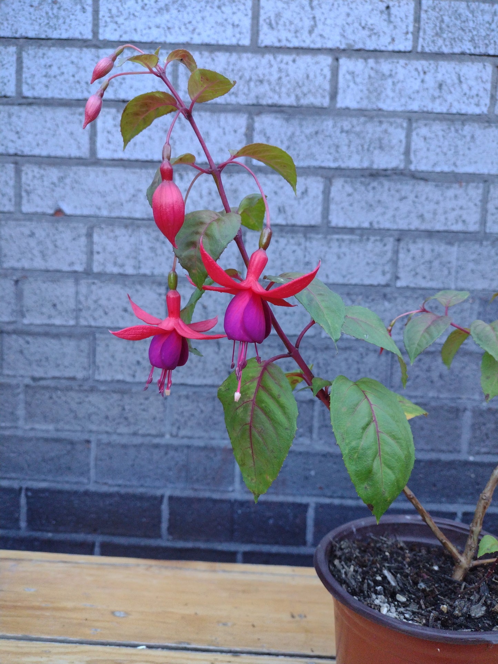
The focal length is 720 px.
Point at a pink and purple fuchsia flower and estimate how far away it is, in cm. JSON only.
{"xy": [250, 303], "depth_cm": 31.7}
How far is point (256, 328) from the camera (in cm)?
31.7
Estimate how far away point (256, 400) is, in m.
0.378
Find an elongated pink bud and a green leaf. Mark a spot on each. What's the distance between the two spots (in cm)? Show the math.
Elongated pink bud: pixel (168, 205), depth ~ 32.0 cm
Green leaf: pixel (372, 439), depth ~ 34.9 cm
Offset across the image ~ 14.4 cm
Depth offset = 34.9 - 32.0 = 2.9 cm
Total distance = sqrt(offset across the image**2 + depth offset**2) = sqrt(14.4**2 + 2.9**2) = 14.7 cm
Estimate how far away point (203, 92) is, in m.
0.355
